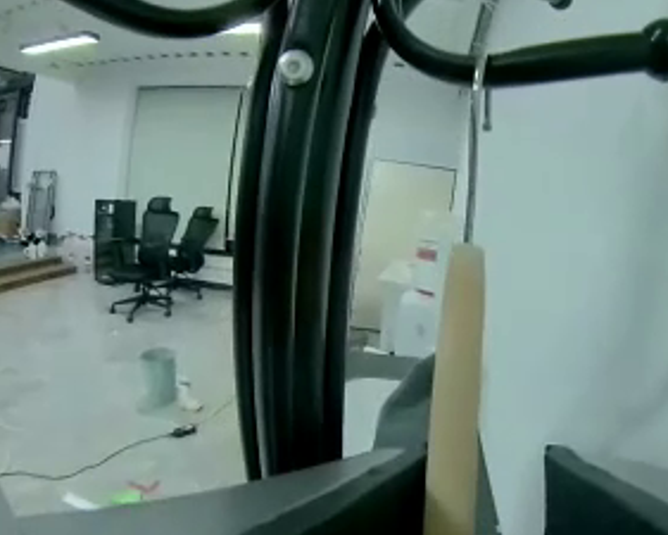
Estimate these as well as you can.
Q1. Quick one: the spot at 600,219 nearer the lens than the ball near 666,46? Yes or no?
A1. No.

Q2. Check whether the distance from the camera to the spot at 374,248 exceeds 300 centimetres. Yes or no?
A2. Yes.

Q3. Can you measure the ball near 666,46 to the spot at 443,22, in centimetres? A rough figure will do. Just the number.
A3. 337

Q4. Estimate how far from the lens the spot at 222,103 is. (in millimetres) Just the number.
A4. 4832

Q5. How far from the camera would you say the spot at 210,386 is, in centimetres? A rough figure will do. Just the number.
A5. 285

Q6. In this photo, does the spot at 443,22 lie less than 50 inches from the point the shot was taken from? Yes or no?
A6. No.

